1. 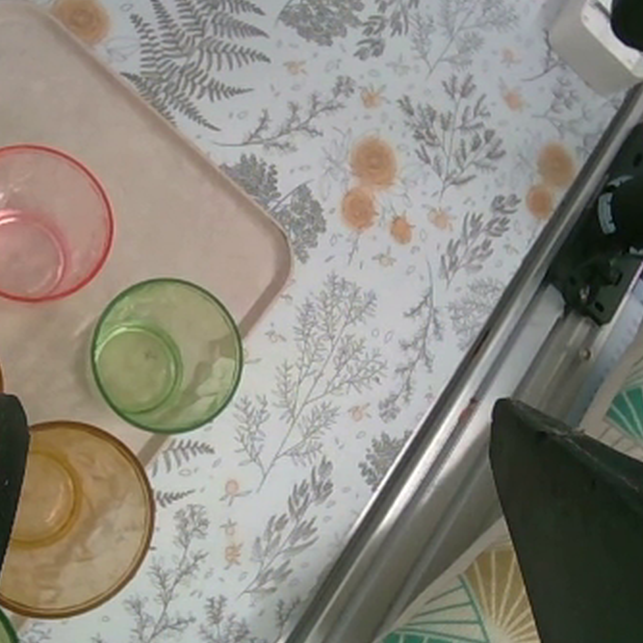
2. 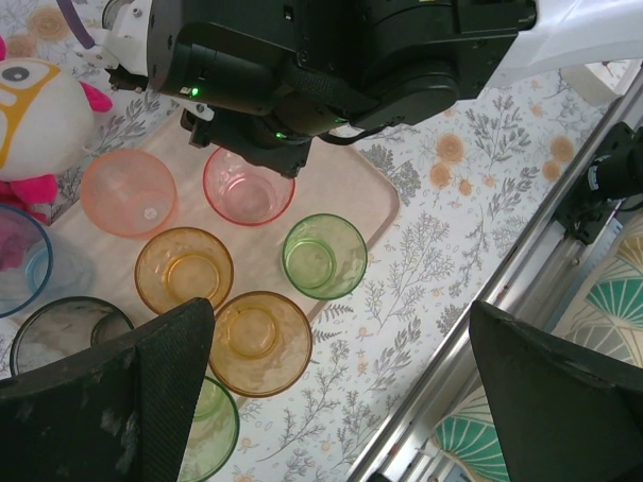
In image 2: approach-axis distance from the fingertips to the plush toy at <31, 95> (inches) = 10.1
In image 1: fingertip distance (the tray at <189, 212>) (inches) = 14.9
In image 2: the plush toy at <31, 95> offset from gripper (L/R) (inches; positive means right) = -10.8
